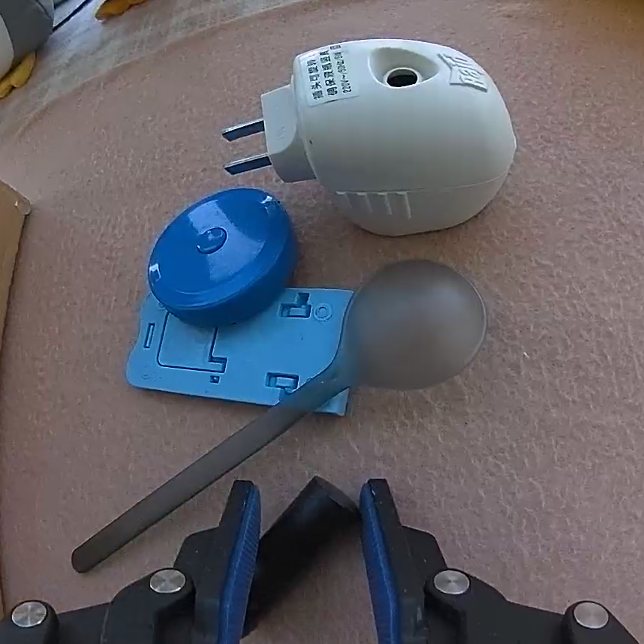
- the grey spoon camera range: 117 mm
- distance between the grey spoon seen at (x=416, y=322) and the blue round disc seen at (x=224, y=257): 60 mm
- width of the blue round disc in scene: 47 mm
